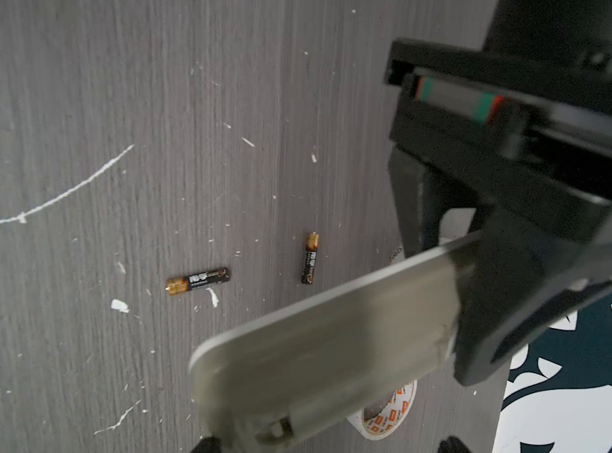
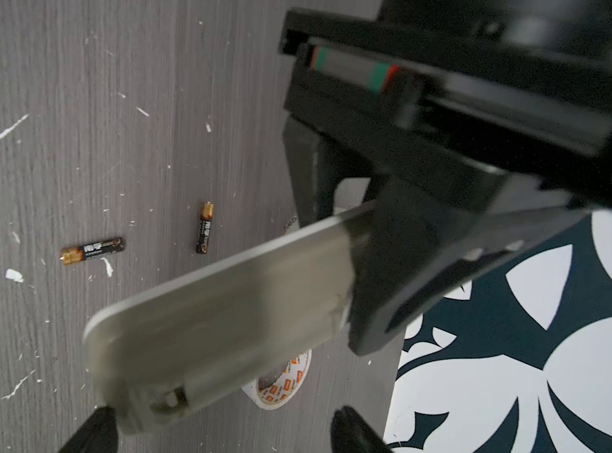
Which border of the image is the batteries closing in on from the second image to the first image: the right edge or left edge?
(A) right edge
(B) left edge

(A)

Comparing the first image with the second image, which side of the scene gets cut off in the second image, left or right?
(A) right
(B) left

(B)

